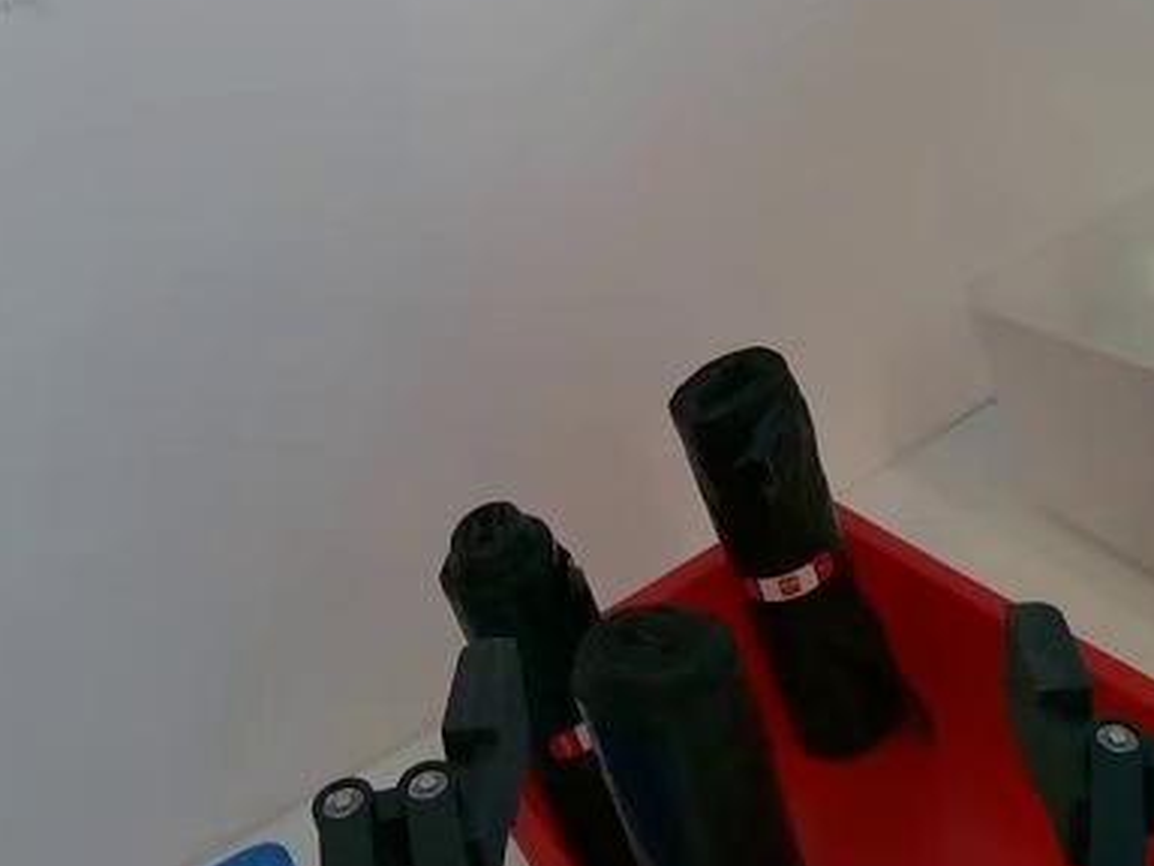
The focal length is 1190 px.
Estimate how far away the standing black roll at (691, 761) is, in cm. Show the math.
True size: about 3.8 cm
Endpoints: (610, 789), (764, 737)
Size in pixels = sqrt((764 - 610)^2 + (789 - 737)^2) = 163 px
Distance = focal length * true size / size in pixels = 1190 * 3.8 / 163 = 27.7 cm
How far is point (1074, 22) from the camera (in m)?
0.649
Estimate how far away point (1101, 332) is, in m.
0.586
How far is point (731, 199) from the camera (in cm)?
56.3
